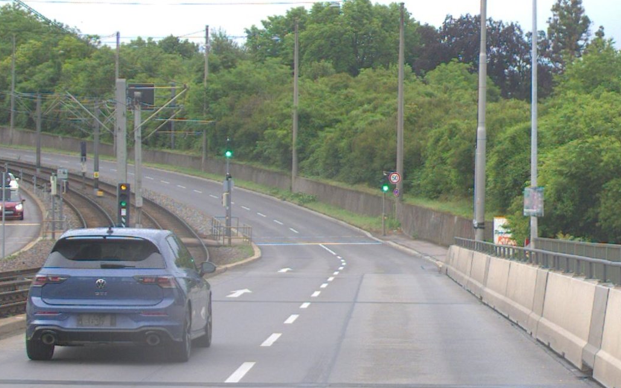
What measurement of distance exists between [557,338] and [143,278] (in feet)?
24.9

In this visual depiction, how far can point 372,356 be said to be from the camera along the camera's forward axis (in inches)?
961

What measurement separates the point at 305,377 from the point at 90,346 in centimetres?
228

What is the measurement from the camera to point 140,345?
2126 cm

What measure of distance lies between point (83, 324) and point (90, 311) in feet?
1.09

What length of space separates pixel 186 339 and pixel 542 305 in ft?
34.8

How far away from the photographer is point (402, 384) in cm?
1991

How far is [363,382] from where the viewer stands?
2037 cm

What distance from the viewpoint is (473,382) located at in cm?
2030

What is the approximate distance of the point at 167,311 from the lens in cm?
2137

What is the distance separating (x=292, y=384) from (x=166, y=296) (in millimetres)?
2125

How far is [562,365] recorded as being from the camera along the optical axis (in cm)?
2281

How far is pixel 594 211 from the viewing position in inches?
2712

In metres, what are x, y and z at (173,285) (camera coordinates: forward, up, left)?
(21.40, -0.94, 1.41)

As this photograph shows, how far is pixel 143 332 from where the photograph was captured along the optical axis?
21212 mm

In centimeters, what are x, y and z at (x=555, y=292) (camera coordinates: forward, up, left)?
(2864, -136, -341)

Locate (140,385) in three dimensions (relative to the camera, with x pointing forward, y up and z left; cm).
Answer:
(1946, -179, 160)

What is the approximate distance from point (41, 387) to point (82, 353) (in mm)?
2092
